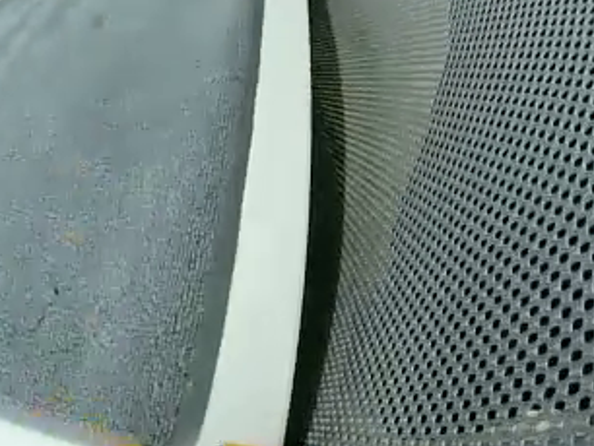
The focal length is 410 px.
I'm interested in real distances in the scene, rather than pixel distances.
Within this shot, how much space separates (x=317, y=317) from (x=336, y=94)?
0.401ft

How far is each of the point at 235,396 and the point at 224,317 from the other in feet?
0.097

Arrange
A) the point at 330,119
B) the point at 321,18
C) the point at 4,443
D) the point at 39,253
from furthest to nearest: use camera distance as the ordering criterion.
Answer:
the point at 321,18 > the point at 330,119 > the point at 39,253 > the point at 4,443

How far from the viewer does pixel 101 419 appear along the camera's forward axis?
12.1 centimetres

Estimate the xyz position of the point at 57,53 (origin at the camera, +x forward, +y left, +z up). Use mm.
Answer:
(230, 156, 122)

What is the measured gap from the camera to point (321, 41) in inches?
9.55

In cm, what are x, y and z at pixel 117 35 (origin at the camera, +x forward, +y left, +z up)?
(23.6, 11.2, 12.9)

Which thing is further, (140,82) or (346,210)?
(140,82)

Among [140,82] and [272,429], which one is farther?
[140,82]

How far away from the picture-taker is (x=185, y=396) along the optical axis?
0.422ft

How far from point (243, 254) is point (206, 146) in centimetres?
5.9

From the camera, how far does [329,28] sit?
0.824ft

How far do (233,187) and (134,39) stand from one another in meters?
0.139

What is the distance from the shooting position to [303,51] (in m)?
0.224

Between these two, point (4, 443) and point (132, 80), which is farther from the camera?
point (132, 80)

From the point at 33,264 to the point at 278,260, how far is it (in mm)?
105

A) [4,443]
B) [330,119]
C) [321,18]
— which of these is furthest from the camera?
[321,18]

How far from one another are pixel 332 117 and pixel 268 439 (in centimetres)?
15.2

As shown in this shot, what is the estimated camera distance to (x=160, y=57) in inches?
8.66

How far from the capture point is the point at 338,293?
0.512 ft

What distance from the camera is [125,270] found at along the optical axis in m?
0.151

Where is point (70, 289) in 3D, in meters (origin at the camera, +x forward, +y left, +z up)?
(0.145, 0.090, -0.026)

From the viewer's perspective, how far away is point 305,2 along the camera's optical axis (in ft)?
0.839
